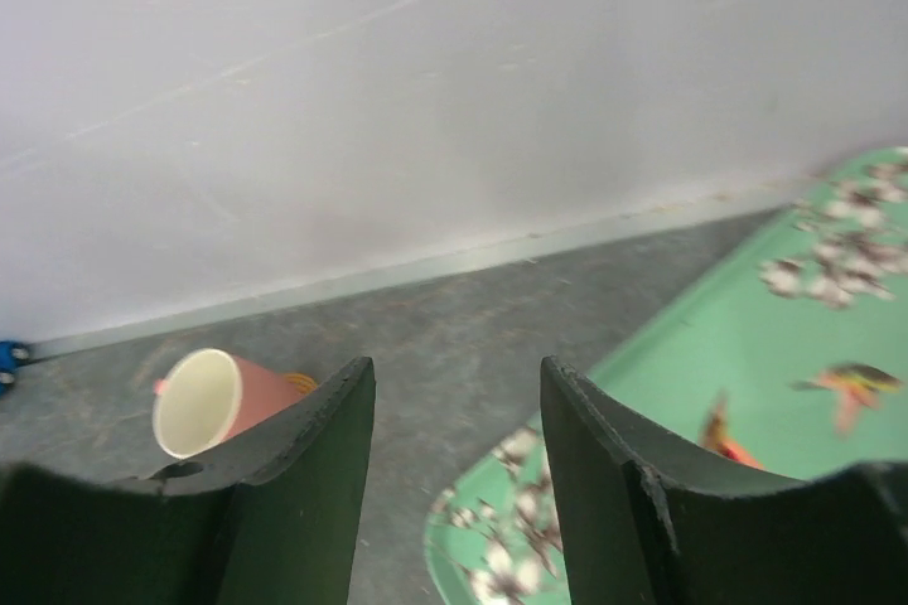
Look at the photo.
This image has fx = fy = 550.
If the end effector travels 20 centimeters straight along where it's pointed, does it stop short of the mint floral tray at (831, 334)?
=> No
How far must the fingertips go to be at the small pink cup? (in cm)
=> Approx. 34.0 centimeters
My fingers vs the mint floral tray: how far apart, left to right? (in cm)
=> 24.3 centimeters to the right
